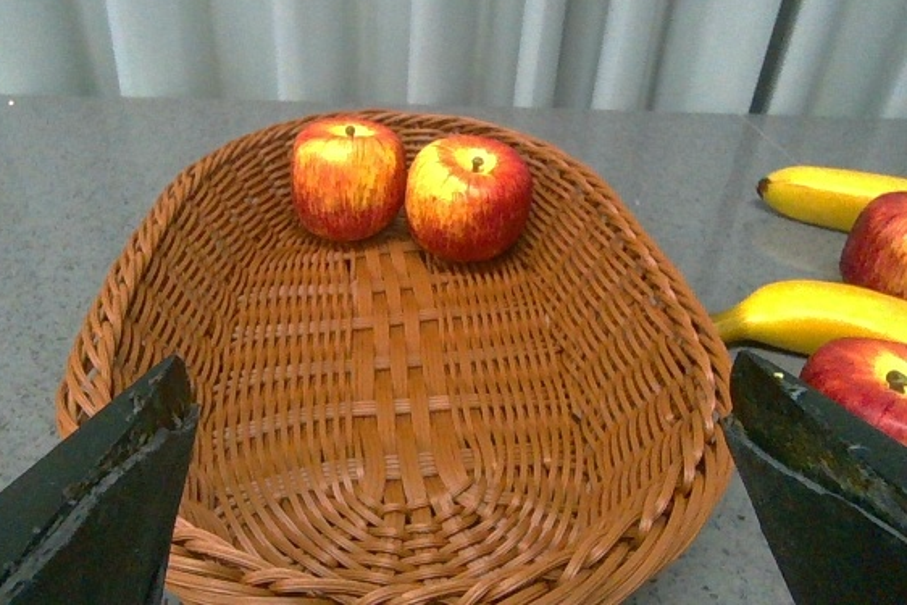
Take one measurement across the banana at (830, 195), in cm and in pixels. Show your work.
Physical size ≈ 4.1 cm
Edge pixels: (826, 227), (834, 168)
Apparent size = √((834 - 826)² + (227 - 168)²) = 60 px
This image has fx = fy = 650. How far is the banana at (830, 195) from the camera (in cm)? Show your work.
Distance from the camera = focal length × physical size / apparent size = 650 × 4.1 / 60 = 44.4 cm
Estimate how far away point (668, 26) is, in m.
0.645
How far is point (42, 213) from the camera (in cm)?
45.3
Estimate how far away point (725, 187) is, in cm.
50.2
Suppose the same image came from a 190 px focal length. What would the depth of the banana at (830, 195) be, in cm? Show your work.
Distance from the camera = focal length × physical size / apparent size = 190 × 4.1 / 60 = 13.0 cm
